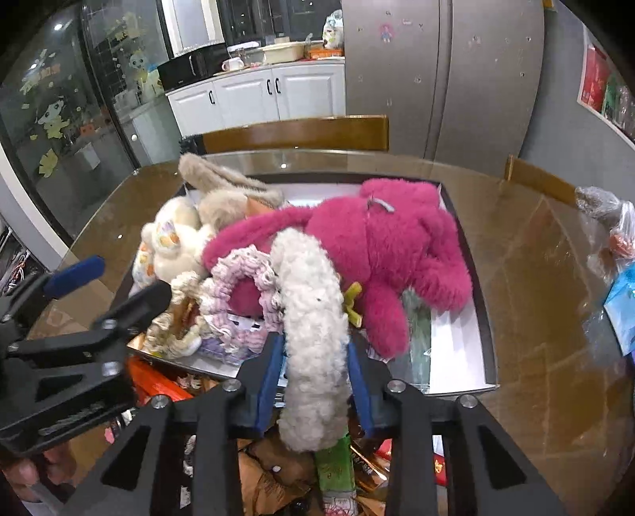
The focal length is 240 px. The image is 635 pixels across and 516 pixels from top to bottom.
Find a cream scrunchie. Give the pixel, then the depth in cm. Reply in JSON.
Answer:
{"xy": [179, 318], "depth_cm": 16.3}

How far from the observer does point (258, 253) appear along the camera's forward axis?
14.9cm

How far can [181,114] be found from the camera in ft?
4.504

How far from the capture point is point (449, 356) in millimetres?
156

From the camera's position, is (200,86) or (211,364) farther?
(200,86)

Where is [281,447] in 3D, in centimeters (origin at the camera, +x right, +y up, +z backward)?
(-1.8, -9.9, -11.3)

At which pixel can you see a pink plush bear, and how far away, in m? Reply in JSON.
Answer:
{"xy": [381, 254], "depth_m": 0.143}

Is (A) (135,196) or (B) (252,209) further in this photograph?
(A) (135,196)

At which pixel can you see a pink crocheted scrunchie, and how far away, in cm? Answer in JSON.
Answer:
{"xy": [238, 294], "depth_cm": 15.4}

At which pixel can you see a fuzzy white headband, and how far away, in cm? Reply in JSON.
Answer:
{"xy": [314, 318], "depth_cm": 10.9}

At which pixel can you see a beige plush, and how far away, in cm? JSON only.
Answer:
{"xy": [222, 191], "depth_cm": 20.4}

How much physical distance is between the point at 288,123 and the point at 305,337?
46.2 centimetres

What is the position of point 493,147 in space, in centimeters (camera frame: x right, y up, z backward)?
(86.7, 60.7, -81.5)

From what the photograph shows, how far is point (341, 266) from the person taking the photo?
145 millimetres

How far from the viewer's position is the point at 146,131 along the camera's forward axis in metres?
1.354

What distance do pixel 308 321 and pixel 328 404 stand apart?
0.038 m

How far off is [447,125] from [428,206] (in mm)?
1062

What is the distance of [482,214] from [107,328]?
370 millimetres

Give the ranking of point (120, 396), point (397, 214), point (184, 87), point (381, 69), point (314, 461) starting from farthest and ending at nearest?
point (184, 87)
point (381, 69)
point (397, 214)
point (314, 461)
point (120, 396)

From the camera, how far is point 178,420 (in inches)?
2.38

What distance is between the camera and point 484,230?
0.785ft

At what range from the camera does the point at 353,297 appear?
0.473 feet

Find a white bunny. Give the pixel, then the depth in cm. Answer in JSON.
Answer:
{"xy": [171, 234], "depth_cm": 16.9}
